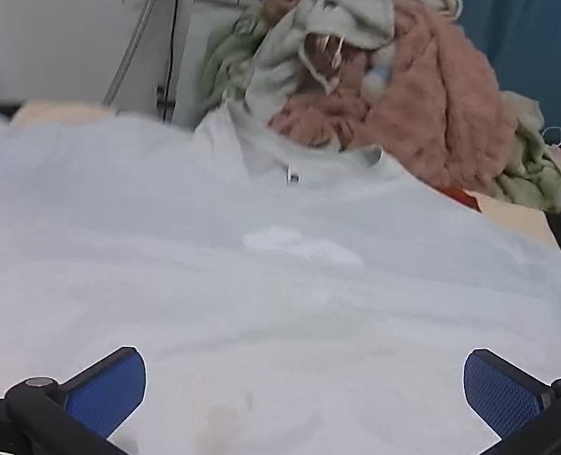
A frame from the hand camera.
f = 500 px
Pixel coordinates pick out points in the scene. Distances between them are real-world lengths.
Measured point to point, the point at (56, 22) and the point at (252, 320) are 157cm apart.
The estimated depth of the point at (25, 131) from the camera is 46cm.
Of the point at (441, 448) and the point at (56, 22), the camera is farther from the point at (56, 22).
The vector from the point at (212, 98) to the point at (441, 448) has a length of 133cm.
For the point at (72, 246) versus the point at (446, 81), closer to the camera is the point at (72, 246).
